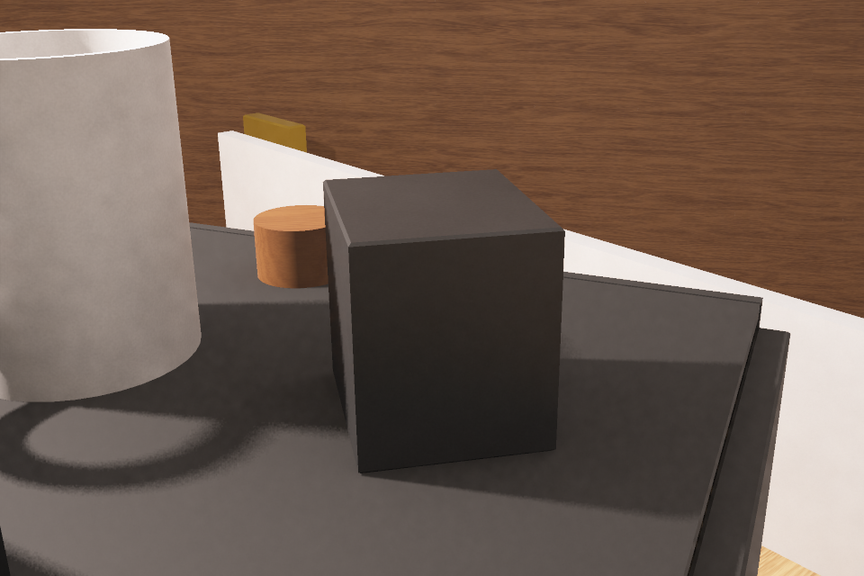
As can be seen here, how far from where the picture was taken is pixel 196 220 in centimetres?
260.4

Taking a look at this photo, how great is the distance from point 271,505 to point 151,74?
0.430 ft

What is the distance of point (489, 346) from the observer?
241 mm

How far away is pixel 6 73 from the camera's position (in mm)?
252

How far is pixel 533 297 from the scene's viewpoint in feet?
0.784

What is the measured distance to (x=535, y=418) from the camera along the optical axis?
252 mm

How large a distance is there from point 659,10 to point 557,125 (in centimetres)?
34.9

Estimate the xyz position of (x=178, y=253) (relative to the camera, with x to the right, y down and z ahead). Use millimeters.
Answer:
(-81, -11, 302)

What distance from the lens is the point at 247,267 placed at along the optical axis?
39.6cm

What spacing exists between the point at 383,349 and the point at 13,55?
17.7cm

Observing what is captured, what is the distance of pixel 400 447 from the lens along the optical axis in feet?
0.809

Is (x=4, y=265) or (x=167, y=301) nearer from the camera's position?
(x=4, y=265)

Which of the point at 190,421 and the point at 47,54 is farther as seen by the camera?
the point at 47,54

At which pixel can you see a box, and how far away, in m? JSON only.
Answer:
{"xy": [443, 317], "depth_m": 0.236}

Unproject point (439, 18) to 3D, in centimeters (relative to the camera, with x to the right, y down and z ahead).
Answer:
(1.8, -64.4, 227.2)

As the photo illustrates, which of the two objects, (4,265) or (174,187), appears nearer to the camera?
(4,265)

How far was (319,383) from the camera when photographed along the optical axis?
29.6 cm

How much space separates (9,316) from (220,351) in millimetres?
68
